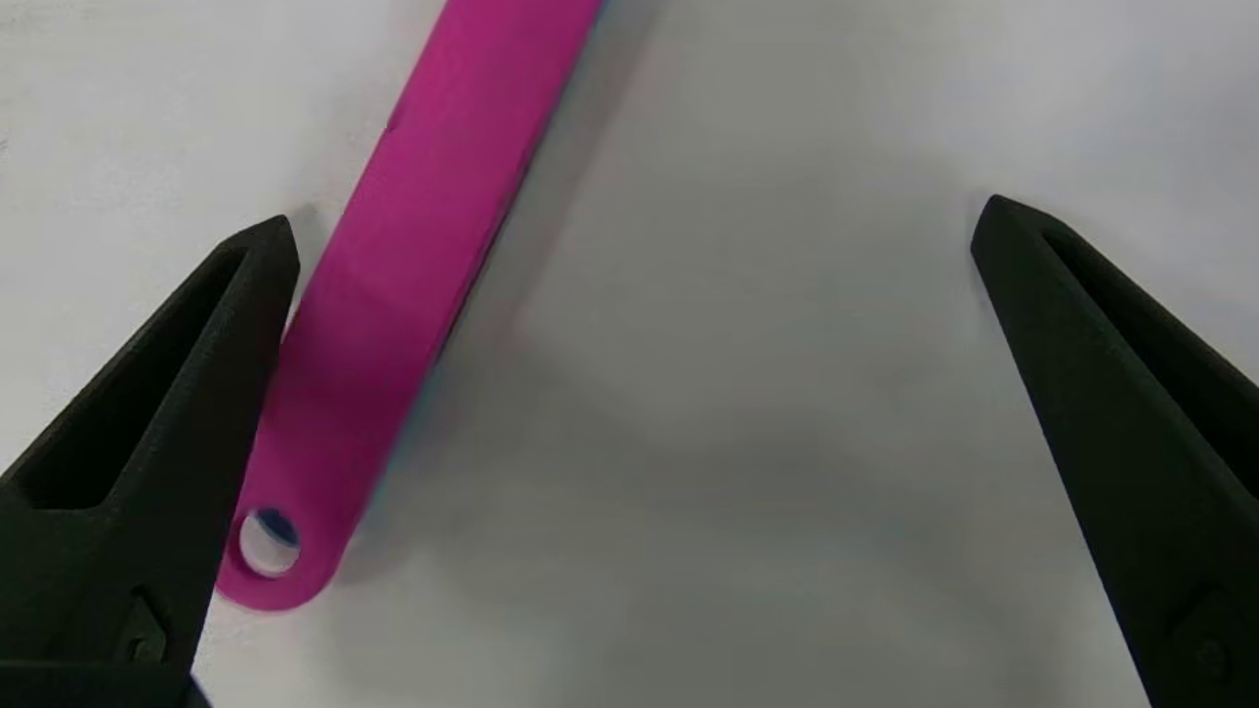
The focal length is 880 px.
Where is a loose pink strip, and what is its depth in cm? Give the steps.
Pixel: (465, 189)
Opposite edges: (372, 155), (503, 218)
Apparent size = sqrt((503 - 372)^2 + (218 - 155)^2) = 145 px
Actual size ≈ 2.0 cm
Distance = focal length * actual size / apparent size = 880 * 2.0 / 145 = 12.1 cm
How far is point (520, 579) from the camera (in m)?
0.13
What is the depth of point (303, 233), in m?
0.14
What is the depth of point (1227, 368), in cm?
8.9
